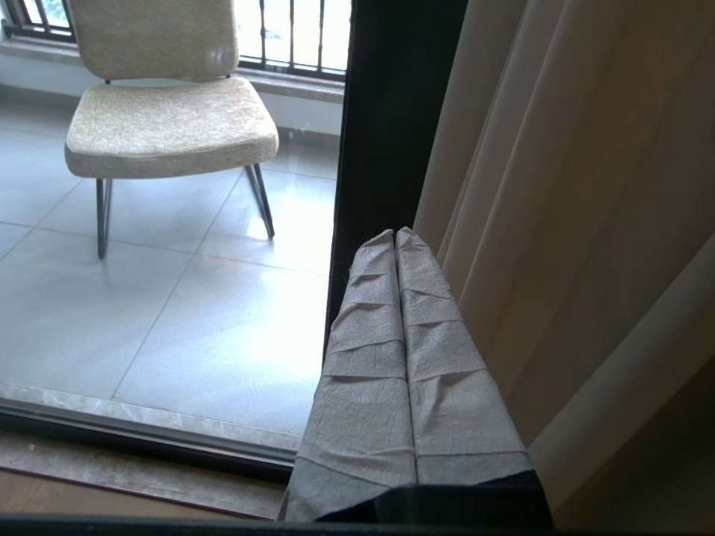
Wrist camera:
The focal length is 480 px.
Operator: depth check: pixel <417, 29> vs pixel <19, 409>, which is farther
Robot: Pixel <19, 409>.
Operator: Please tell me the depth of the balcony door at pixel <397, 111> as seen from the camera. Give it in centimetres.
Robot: 50.4 centimeters.
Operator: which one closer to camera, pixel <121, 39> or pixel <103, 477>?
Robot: Pixel <103, 477>.
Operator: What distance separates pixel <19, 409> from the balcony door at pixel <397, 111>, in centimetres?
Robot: 118.6 centimeters.
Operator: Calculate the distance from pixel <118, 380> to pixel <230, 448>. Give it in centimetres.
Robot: 37.8 centimeters.
